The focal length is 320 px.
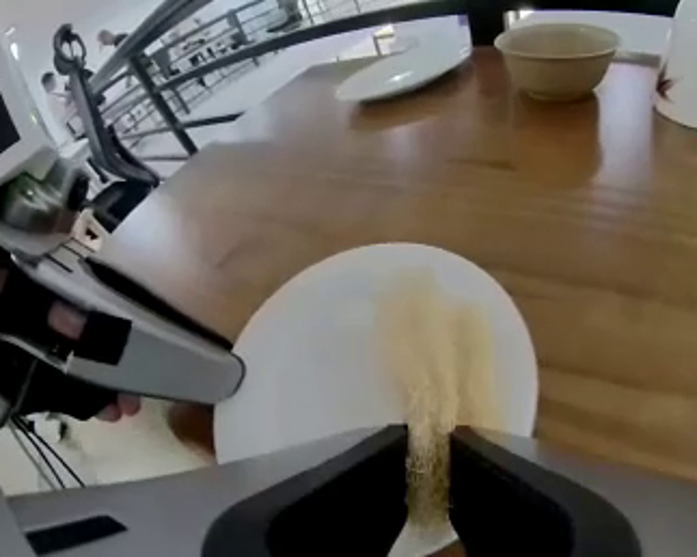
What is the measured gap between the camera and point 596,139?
0.604 feet

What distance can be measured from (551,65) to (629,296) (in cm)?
19.9

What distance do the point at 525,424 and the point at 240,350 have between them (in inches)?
5.70

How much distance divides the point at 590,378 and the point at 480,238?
9.7cm

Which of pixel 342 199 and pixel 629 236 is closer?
pixel 629 236

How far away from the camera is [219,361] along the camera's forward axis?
0.503 ft

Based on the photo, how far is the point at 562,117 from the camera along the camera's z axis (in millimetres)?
214

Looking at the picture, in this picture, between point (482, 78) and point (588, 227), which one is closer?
point (588, 227)

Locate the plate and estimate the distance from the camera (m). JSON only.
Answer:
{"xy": [301, 357], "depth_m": 0.168}

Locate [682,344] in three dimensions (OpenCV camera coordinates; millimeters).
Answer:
(139, 31, 92)

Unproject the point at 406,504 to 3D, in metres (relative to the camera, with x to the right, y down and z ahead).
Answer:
(0.016, 0.078, 0.100)

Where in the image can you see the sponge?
(434, 340)

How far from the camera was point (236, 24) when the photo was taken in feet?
11.990

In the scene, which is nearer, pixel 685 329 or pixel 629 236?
pixel 685 329

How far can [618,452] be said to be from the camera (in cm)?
8.6

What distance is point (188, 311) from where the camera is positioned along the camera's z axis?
0.243 metres

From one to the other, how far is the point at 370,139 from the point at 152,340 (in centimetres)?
24.8

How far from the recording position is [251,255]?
0.831 feet

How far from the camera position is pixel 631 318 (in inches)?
4.33
